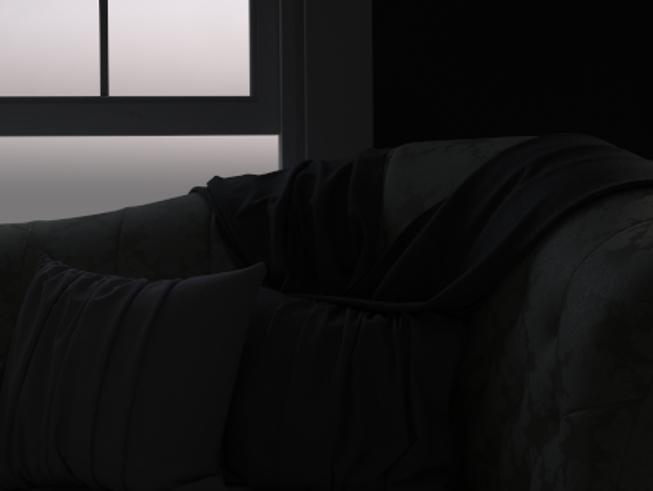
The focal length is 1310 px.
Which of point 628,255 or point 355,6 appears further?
point 355,6

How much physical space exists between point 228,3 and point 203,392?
1.39 metres

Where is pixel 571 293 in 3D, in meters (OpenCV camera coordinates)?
(0.40, 0.08, 2.16)

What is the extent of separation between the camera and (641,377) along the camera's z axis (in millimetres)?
1984

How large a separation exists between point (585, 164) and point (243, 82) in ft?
4.31

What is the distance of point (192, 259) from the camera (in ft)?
9.38

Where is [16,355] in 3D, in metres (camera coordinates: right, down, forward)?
(-0.63, 0.22, 2.63)

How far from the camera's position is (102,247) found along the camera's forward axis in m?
2.89

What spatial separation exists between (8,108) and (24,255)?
0.68 meters

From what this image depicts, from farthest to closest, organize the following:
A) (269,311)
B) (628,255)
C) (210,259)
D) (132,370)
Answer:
(210,259) → (269,311) → (132,370) → (628,255)

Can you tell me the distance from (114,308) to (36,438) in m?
0.29

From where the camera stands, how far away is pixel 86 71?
3466 mm

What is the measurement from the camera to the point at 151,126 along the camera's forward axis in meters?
3.47

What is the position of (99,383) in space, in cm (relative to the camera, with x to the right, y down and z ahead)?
(-43, 26, 247)

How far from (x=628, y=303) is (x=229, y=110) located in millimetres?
1719

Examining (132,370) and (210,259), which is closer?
(132,370)

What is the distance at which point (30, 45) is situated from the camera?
344 centimetres

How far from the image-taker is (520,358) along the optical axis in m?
2.36

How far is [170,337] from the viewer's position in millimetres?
2490

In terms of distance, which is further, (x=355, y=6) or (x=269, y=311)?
(x=355, y=6)

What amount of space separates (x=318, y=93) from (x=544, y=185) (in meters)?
1.11

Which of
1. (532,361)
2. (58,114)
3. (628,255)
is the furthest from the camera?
(58,114)

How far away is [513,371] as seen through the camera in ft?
7.82
